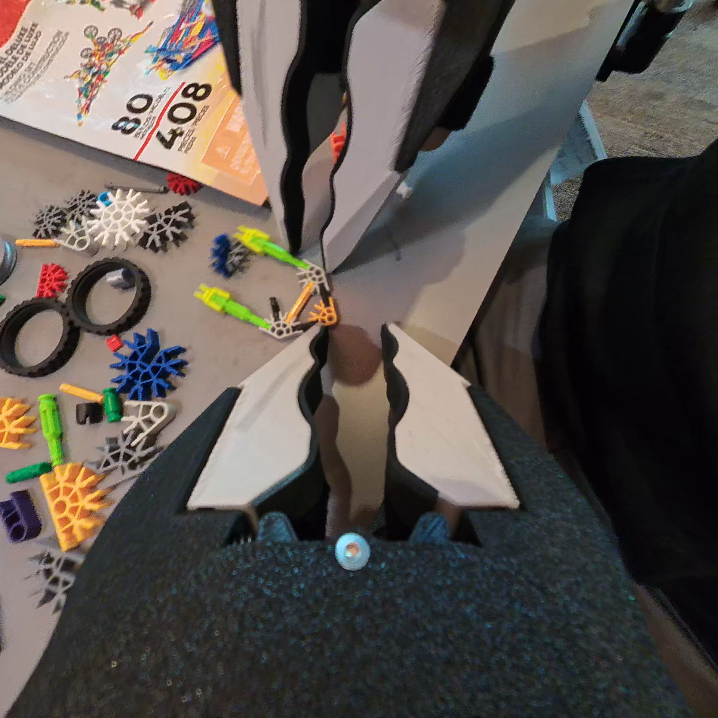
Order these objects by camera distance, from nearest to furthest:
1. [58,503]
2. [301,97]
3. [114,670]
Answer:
[114,670], [301,97], [58,503]

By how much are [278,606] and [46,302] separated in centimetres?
21.2

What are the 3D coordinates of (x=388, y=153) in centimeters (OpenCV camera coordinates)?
(1.0, -7.2, 10.5)

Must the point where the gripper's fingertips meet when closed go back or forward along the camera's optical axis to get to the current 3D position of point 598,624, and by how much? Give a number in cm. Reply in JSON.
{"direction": "back", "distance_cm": 10.5}

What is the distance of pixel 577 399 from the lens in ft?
0.606

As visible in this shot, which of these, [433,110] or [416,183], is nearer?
[433,110]

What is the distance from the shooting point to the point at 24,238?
18.6cm

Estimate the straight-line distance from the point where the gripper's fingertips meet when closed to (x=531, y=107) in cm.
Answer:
16.8

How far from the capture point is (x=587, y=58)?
0.181m

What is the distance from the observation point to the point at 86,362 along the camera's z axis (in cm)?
16.3

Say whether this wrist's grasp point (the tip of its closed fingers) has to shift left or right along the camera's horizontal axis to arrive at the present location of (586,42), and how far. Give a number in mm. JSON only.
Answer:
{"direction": "right", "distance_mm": 138}

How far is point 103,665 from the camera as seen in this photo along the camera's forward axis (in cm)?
4.0

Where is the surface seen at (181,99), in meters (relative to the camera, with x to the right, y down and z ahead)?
(-0.106, -0.156, 0.181)

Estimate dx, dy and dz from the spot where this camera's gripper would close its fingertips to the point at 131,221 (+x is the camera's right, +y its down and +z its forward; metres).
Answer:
(-0.133, -0.065, 0.024)

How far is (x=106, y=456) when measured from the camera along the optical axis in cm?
14.4

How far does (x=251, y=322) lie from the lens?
0.518 feet

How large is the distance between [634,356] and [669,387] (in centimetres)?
2.2

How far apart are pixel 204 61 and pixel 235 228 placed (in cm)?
11.3

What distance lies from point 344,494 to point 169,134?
22.3cm

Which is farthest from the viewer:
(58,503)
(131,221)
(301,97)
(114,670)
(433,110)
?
(131,221)

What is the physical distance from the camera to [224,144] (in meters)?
0.170

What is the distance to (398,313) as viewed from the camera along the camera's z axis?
0.155 metres

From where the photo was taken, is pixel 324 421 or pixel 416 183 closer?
pixel 324 421

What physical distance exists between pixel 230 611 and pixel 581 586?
5.6cm

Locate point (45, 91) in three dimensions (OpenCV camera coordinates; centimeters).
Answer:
(-21.3, -18.1, 20.4)

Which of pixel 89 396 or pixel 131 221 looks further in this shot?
pixel 131 221

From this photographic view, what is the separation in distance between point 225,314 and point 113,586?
0.133 m
